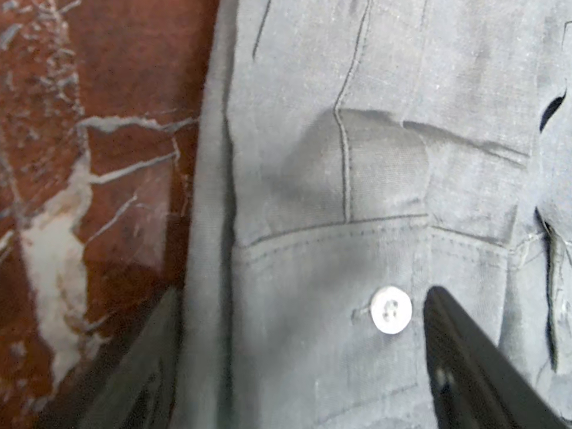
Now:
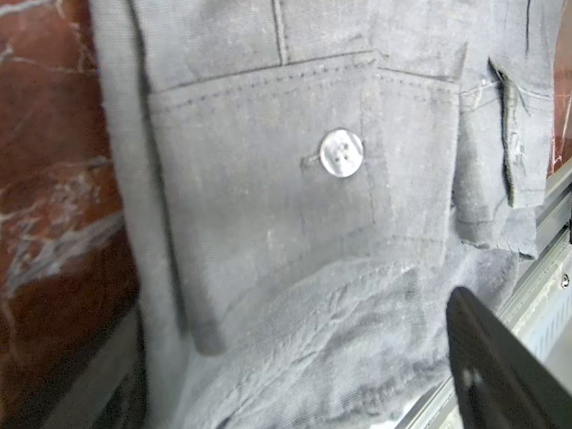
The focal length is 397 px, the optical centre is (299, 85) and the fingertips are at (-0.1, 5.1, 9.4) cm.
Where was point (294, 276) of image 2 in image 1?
out of view
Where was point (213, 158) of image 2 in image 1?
[278, 309]
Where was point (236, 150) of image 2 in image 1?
[298, 302]
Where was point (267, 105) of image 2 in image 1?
[328, 259]
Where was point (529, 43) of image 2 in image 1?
out of view
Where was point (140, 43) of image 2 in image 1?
[233, 204]
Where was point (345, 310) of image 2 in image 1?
out of view
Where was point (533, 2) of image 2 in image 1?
out of view
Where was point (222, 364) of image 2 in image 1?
out of view
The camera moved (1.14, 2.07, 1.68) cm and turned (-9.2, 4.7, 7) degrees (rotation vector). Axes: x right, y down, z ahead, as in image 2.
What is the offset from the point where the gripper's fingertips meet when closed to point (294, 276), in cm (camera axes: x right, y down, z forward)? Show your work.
Match in image 1: out of view, so can't triangulate
Depth ≈ 10.2 cm
Right of the camera ≈ -0.1 cm
Down from the camera ≈ 4.6 cm
Offset = (right, down, depth) − fingertips = (-0.1, 4.6, 10.2) − (-0.1, 5.1, 9.4) = (0.0, -0.5, 0.8) cm
Is that point where the fingertips would close? maybe
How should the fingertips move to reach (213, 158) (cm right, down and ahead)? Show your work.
Match in image 1: (278, 309)
Lens distortion: small, but non-square pixels can throw off triangulation
Depth ≈ 8.8 cm
Right of the camera = (x − centre x) × depth / focal length = (213 − 299) × 8.8 / 397 = -1.9 cm
Down from the camera = (y − centre y) × depth / focal length = (158 − 85) × 8.8 / 397 = 1.6 cm
Offset = (right, down, depth) − fingertips = (-1.9, 1.6, 8.8) − (-0.1, 5.1, 9.4) = (-1.8, -3.5, -0.6) cm
Is that point where the fingertips would close? no
